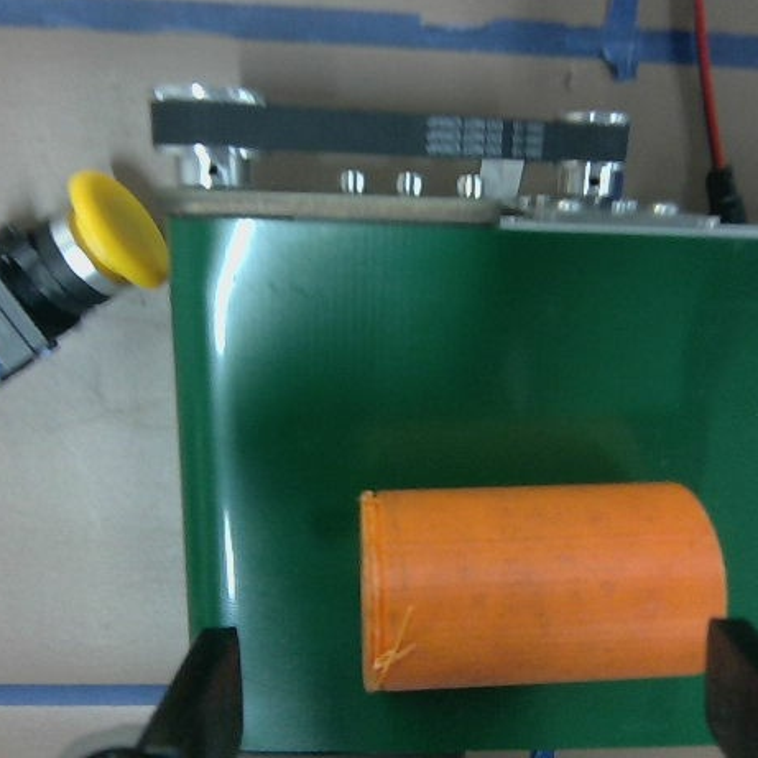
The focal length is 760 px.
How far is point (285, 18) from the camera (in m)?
0.23
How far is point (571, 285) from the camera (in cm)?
18.5
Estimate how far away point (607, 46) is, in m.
0.24
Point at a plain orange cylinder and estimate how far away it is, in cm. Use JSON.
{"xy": [495, 586], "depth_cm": 16.5}
